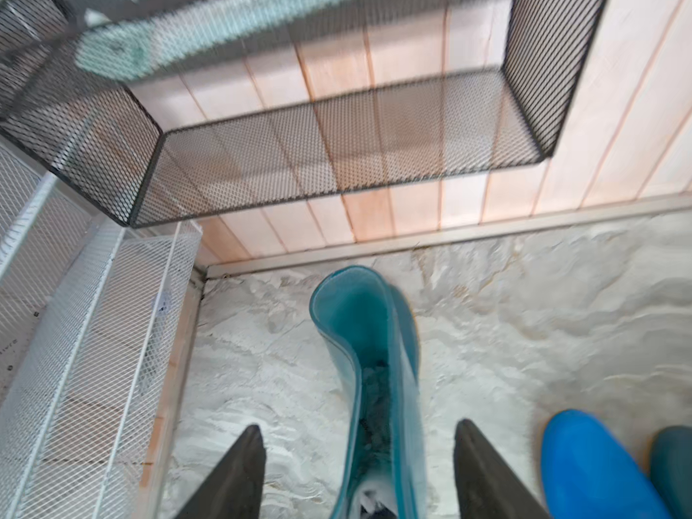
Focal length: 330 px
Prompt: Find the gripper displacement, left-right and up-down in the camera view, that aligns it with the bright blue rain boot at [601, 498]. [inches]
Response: right: 8.4 inches, down: 8.8 inches

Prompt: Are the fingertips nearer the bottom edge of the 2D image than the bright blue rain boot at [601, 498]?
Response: no

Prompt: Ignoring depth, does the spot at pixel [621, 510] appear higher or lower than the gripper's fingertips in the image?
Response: lower

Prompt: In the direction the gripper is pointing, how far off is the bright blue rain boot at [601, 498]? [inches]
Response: approx. 4.0 inches

